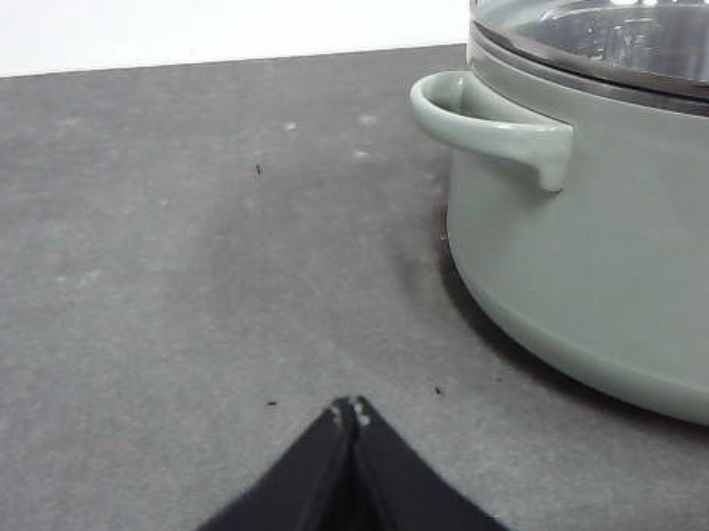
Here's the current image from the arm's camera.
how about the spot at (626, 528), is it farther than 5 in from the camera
Yep.
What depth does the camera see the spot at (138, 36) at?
About 72.9 cm.
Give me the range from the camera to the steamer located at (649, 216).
About 22.9 cm.
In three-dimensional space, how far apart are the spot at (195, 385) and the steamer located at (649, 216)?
About 19.8 cm.
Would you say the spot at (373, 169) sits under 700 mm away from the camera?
Yep.
